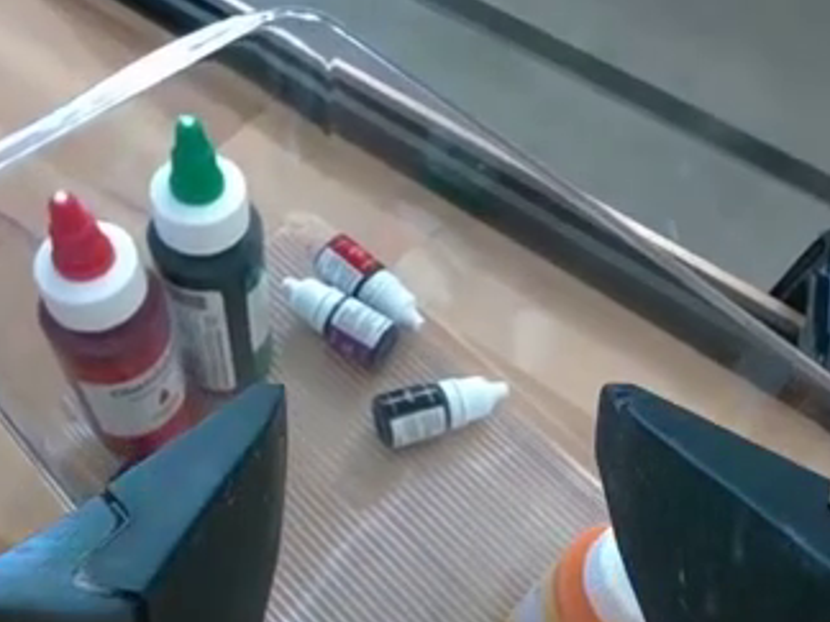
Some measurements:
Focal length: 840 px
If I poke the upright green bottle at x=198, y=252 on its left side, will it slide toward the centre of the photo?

yes

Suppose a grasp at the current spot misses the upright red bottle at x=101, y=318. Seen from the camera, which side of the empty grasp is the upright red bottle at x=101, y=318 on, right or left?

left

